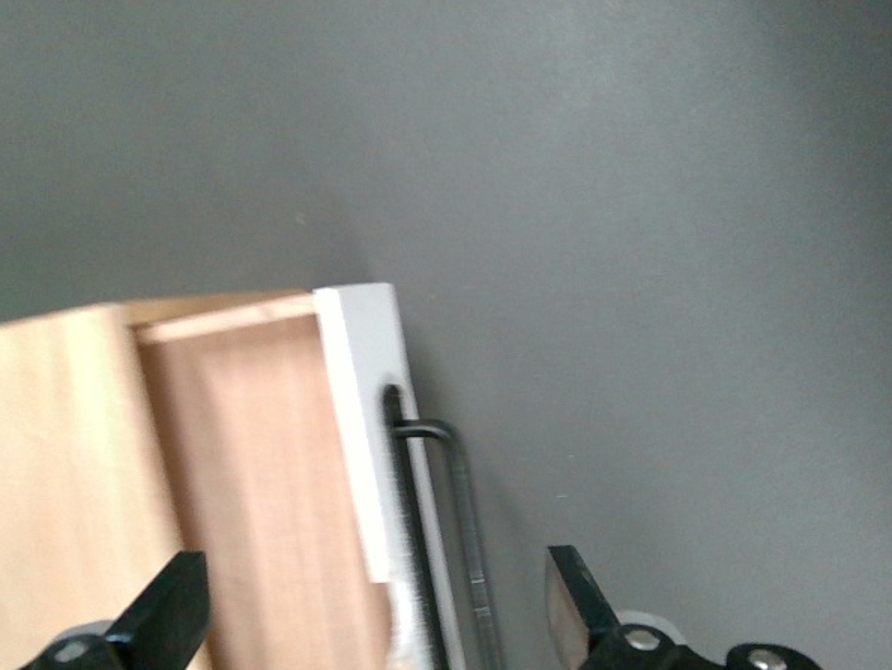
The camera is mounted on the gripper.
Operator check: the handle near x=460, y=476 left or right of TCP? Answer in a sentence.
To grasp the handle near x=460, y=476, the jaws have to slide right.
What forward advance puts the fingertips level with the handle near x=460, y=476 in centimeters? Answer in a sentence.
In the pointing direction, the distance still to close between the jaws and the handle near x=460, y=476 is 13.9 cm.
